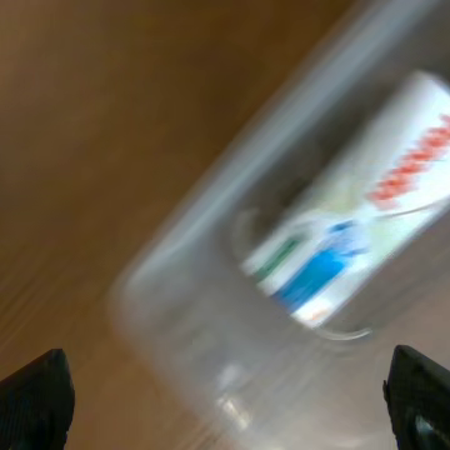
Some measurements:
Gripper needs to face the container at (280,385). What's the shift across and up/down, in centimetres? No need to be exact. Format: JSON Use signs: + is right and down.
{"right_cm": 3, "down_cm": 13}

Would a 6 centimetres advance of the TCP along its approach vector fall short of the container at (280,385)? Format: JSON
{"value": true}

